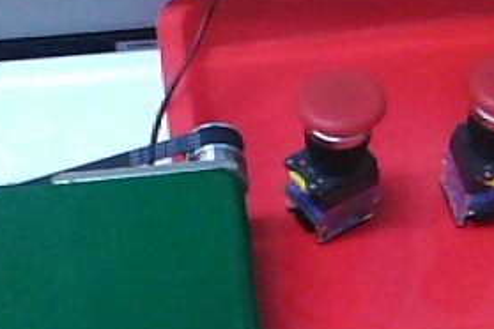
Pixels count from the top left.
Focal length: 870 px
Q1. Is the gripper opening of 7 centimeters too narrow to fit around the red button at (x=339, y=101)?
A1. no

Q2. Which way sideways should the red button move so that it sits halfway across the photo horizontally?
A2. left

